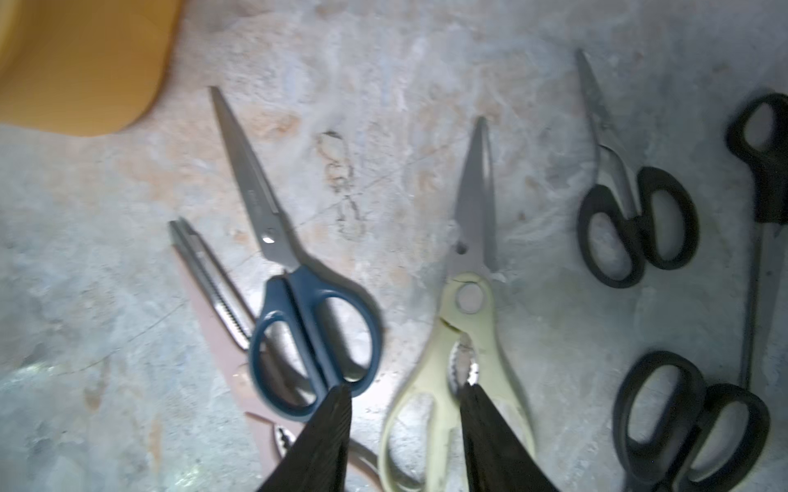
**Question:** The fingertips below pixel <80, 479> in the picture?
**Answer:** No.

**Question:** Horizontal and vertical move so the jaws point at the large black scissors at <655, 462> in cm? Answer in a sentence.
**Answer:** Shift it 13.5 cm right and 7.6 cm down.

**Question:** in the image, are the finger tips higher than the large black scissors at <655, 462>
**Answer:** Yes.

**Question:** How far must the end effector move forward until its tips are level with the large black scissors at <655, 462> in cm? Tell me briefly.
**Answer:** 2.2 cm from the fingertips.

